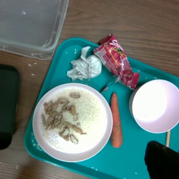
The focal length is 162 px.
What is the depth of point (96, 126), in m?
0.389
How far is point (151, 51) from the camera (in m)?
0.400
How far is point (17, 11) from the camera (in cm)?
37.5
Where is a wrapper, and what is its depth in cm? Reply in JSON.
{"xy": [116, 61], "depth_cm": 36.4}
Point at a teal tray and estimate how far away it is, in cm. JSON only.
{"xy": [138, 149], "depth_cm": 40.7}
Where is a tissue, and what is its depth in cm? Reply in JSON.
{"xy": [83, 67], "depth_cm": 36.0}
